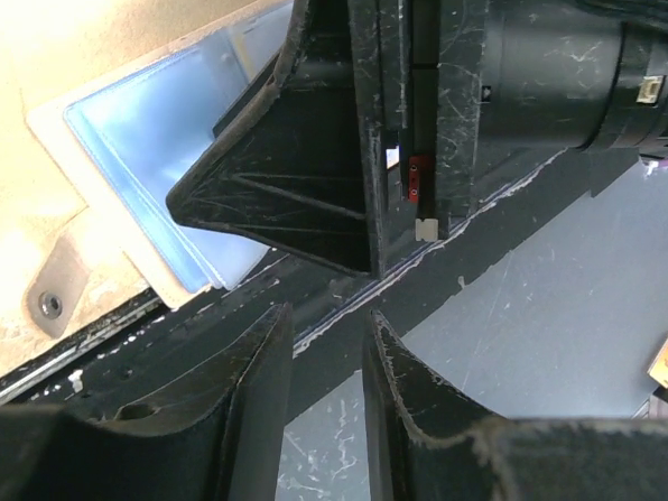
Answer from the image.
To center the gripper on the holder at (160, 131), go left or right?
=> left
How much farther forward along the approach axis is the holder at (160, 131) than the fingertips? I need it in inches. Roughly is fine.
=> ~3 in
